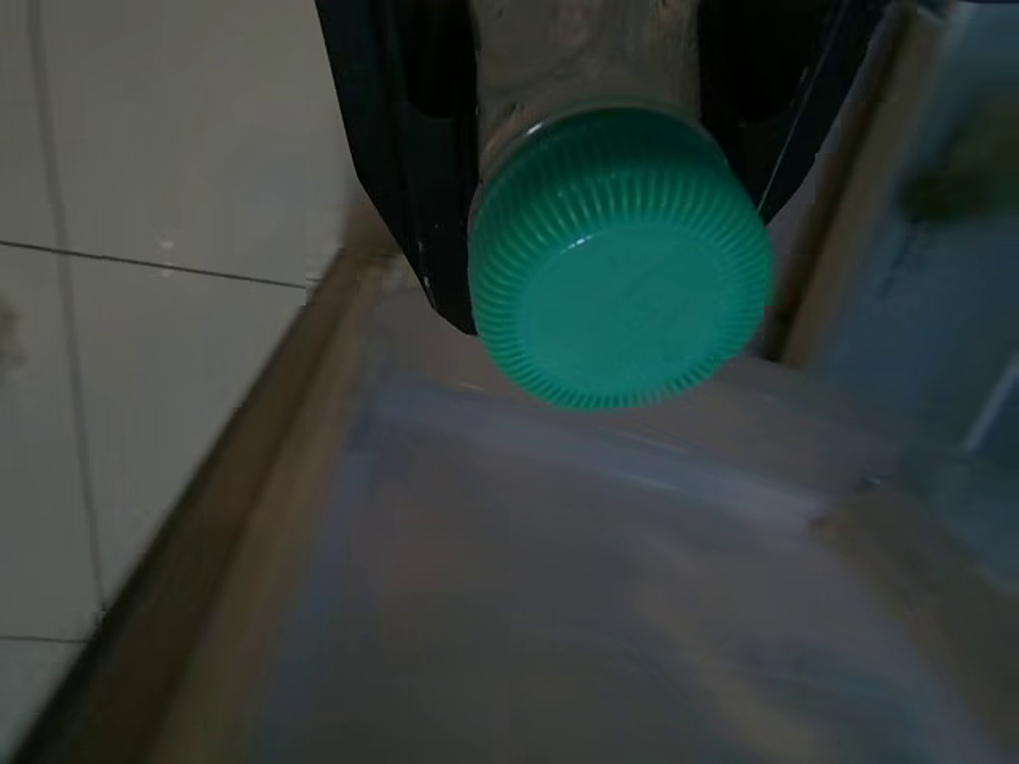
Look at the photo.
Operator: Let me know the depth of the green cap seen at (621,269).
Robot: 63 millimeters
Operator: how wide would u say the green cap seen at (621,269) is
Robot: 30 millimeters
